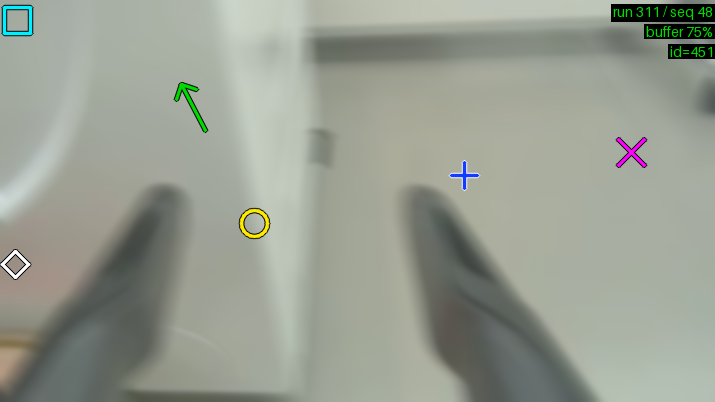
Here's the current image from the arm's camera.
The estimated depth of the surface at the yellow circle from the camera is 0.325 m.
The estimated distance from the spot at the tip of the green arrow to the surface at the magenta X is 0.626 m.
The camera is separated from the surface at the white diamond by 0.334 m.
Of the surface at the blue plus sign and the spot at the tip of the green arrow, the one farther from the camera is the surface at the blue plus sign.
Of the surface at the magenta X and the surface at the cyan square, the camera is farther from the surface at the magenta X.
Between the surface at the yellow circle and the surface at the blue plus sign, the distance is 0.428 m.
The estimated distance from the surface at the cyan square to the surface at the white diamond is 0.165 m.
